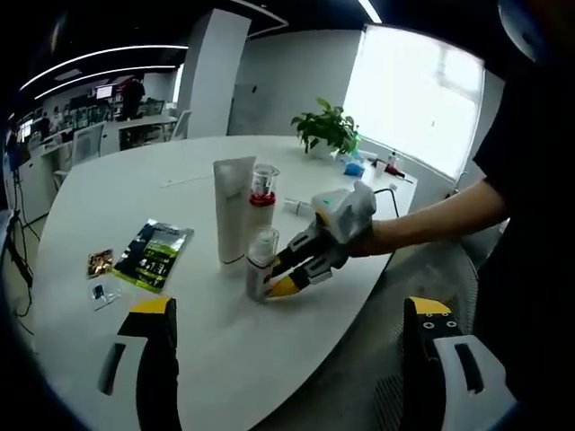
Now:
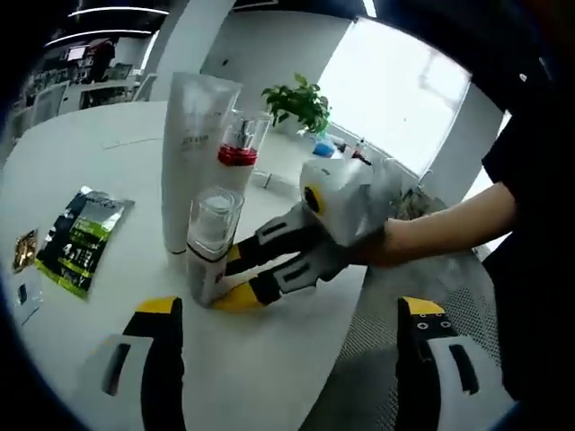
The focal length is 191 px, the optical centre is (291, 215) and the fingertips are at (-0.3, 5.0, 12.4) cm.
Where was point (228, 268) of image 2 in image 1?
[274, 270]
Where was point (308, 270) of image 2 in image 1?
[325, 262]
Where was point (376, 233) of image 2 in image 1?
[363, 233]
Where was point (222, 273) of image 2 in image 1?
[270, 275]
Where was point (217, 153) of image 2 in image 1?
[249, 201]
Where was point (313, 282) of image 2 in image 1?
[328, 269]
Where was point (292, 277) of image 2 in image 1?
[315, 267]
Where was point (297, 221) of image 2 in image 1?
[314, 233]
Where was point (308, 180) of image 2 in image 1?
[316, 208]
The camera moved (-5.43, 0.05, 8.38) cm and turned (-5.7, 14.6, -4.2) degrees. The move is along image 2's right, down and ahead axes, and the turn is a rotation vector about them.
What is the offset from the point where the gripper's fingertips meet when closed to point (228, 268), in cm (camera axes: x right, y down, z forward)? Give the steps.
Match in image 1: (274, 270)
Lens distortion: too large to triangulate
Depth: about 18.1 cm
Right of the camera: about -6.3 cm
Down from the camera: about 5.3 cm
From the fingertips = (right, down, depth) - fingertips = (-6.3, 5.3, 18.1) - (-0.3, 5.0, 12.4) = (-6.0, 0.3, 5.7) cm
Between the fingers? no
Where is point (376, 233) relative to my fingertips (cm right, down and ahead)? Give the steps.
Match in image 1: (363, 233)
Lens distortion: small
Without the rotation = (363, 233) rotated by (5.7, -14.6, 4.2) degrees = (310, 217)
Parallax in x = 310 - 376 = -66 px
Pixels from centre = 310 - 291 = 19 px
Depth = (focal length * move right - pixels from centre * move ahead) / parallax = (191 * (-5.43) - 19 * 8.38) / (-66) = (-1037.13 - 159.22) / (-66) = -1196.35 / (-66) = 18.1 cm
Right of the camera: about 8.9 cm
Down from the camera: about 1.9 cm
From the fingertips = (right, down, depth) - fingertips = (8.9, 1.9, 18.1) - (-0.3, 5.0, 12.4) = (9.2, -3.1, 5.7) cm
Between the fingers? no
